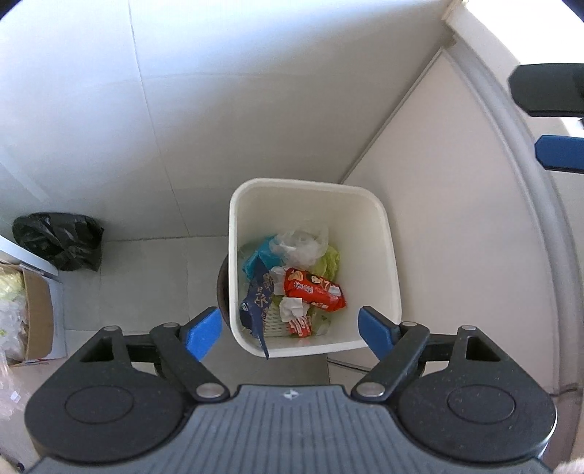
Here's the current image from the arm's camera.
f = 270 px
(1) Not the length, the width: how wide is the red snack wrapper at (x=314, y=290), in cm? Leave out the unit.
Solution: 4.7
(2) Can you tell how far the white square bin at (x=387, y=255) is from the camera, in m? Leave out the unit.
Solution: 0.354
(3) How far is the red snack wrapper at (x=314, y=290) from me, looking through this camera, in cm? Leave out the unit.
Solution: 40.5
